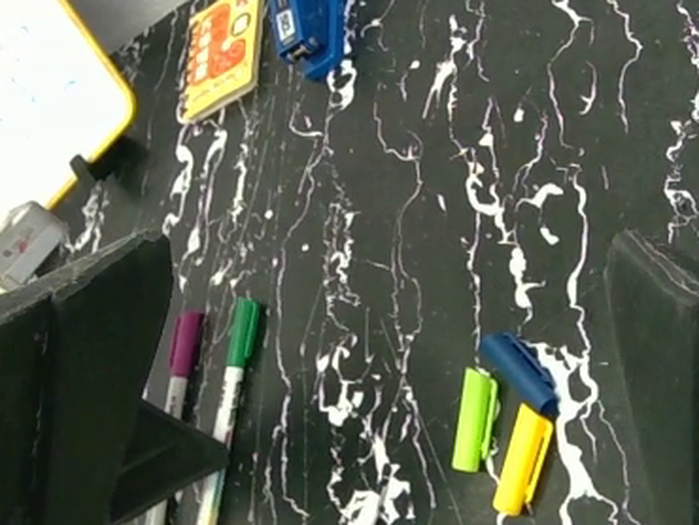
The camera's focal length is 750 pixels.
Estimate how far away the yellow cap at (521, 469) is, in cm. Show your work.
Physical size: about 3.9 cm
Endpoints: (509, 515), (537, 415)
Size in the image = sqrt((537 - 509)^2 + (515 - 415)^2) = 104 px
Depth = focal length * physical size / size in the image = 750 * 3.9 / 104 = 28.1 cm
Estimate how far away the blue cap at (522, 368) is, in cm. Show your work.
Physical size: about 4.1 cm
Endpoints: (490, 334), (556, 406)
Size in the image = sqrt((556 - 490)^2 + (406 - 334)^2) = 98 px
Depth = focal length * physical size / size in the image = 750 * 4.1 / 98 = 31.4 cm
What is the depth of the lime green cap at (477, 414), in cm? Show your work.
Physical size: about 4.1 cm
Endpoints: (469, 472), (484, 373)
Size in the image = sqrt((484 - 469)^2 + (472 - 373)^2) = 100 px
Depth = focal length * physical size / size in the image = 750 * 4.1 / 100 = 30.7 cm
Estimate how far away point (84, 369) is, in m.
0.108
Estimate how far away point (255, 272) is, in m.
0.461
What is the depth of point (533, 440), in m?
0.294
